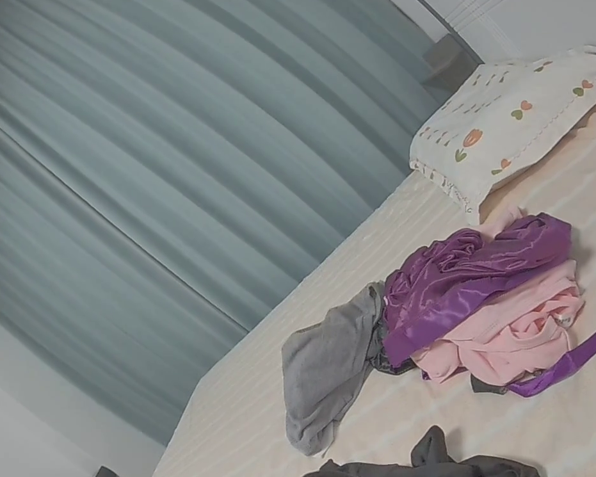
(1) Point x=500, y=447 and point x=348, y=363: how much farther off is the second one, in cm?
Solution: Approx. 27cm.
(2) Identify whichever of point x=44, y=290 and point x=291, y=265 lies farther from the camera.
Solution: Point x=44, y=290.
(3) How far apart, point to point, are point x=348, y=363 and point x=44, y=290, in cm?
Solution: Approx. 240cm.
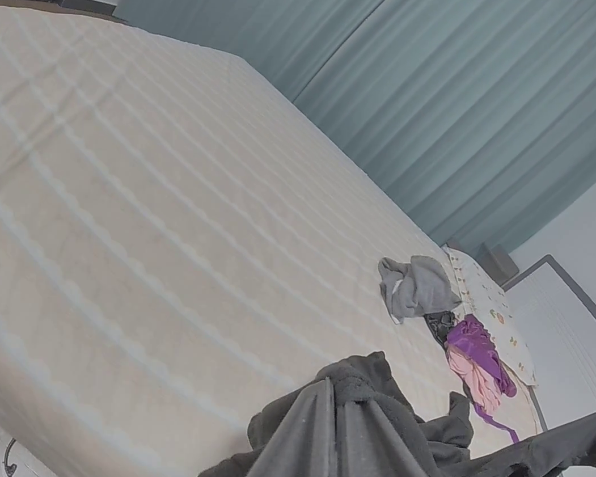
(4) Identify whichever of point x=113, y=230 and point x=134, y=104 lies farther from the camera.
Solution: Point x=134, y=104.
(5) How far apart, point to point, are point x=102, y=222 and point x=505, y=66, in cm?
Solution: Approx. 189cm.
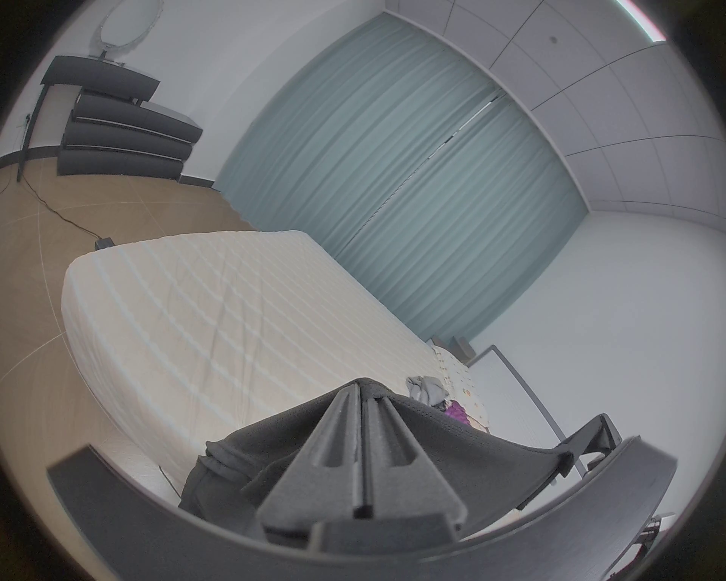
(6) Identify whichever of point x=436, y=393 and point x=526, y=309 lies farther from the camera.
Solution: Point x=526, y=309.
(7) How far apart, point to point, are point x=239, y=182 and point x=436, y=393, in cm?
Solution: Approx. 247cm.
